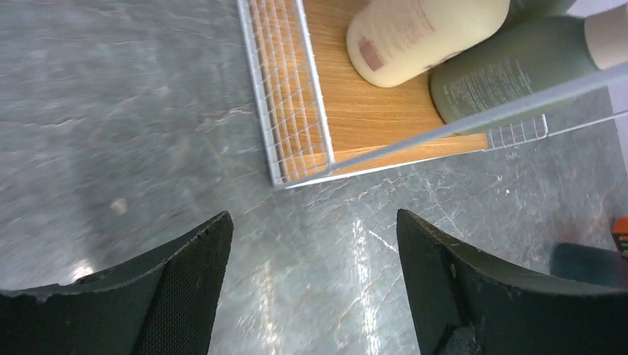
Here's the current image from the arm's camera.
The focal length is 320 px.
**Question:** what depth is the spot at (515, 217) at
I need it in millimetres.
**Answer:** Roughly 440 mm from the viewpoint.

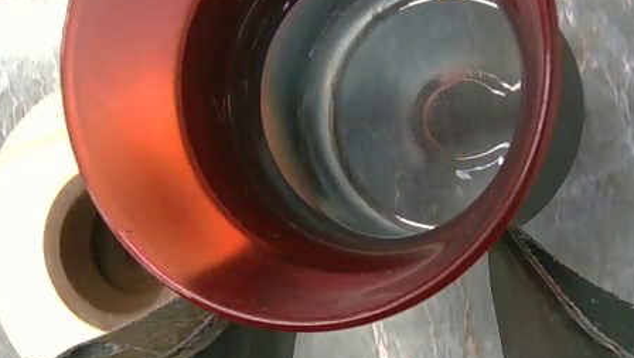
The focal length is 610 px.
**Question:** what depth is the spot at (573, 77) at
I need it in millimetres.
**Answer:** Roughly 187 mm from the viewpoint.

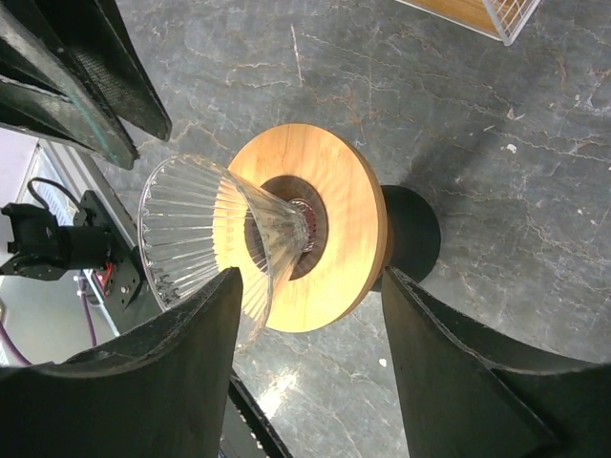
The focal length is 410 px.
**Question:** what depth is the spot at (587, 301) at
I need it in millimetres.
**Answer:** Roughly 269 mm from the viewpoint.

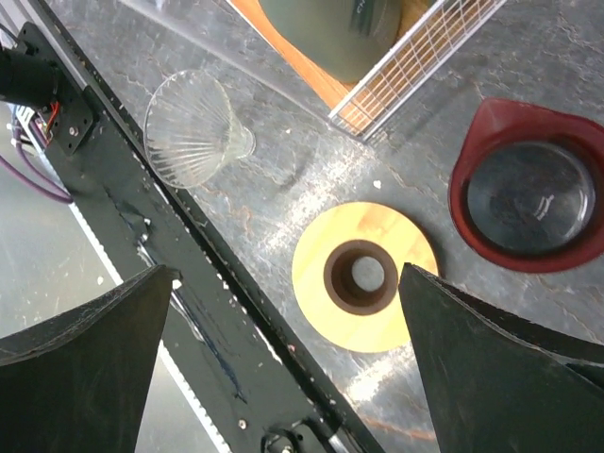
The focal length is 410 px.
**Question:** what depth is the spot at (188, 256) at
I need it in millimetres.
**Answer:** Roughly 433 mm from the viewpoint.

